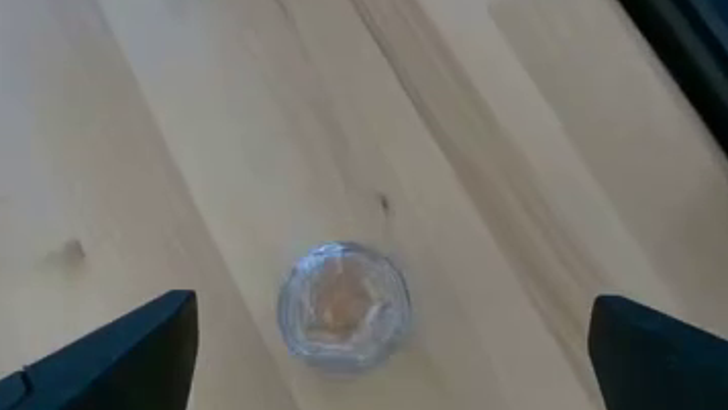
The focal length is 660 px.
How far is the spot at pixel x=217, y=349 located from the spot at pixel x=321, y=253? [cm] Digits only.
7.3
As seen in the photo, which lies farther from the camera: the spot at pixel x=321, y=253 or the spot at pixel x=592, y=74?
spot at pixel x=592, y=74
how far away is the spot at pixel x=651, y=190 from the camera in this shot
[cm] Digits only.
25.7
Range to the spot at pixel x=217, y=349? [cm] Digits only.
24.3
